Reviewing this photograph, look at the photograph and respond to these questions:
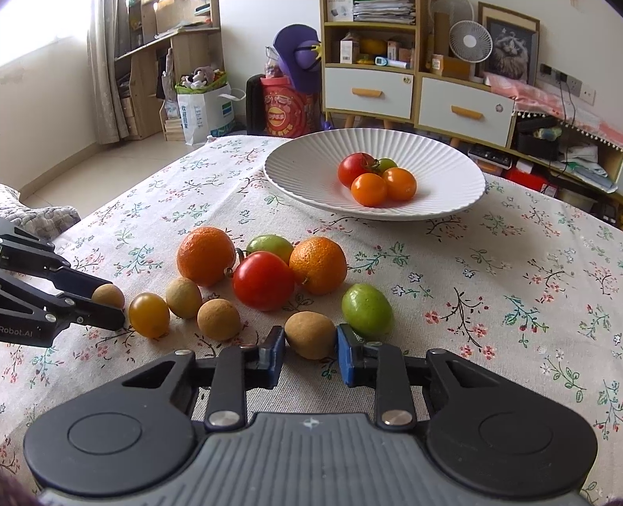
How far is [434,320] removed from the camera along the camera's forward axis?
0.548 ft

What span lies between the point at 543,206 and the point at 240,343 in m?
0.37

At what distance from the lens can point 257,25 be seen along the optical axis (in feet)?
3.89

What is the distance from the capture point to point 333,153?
316mm

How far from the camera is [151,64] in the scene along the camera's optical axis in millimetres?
1534

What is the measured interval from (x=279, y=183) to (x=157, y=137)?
198.0 centimetres

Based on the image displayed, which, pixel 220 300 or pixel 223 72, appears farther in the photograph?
pixel 223 72

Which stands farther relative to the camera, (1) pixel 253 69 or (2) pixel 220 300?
(1) pixel 253 69

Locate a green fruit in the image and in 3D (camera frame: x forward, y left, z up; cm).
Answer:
[366,310], at (15.1, -2.9, -3.0)

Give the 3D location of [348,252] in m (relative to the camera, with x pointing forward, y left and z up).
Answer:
(0.217, -0.027, 0.001)

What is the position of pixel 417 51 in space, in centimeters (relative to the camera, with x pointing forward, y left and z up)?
(82.2, -37.9, 73.1)

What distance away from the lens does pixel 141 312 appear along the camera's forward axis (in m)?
0.15

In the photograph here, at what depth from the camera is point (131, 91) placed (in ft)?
4.99

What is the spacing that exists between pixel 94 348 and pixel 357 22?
47.22 inches

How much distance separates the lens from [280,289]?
0.550 ft

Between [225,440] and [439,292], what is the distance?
0.566ft

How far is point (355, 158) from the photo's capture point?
10.37 inches

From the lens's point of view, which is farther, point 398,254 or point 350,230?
point 350,230
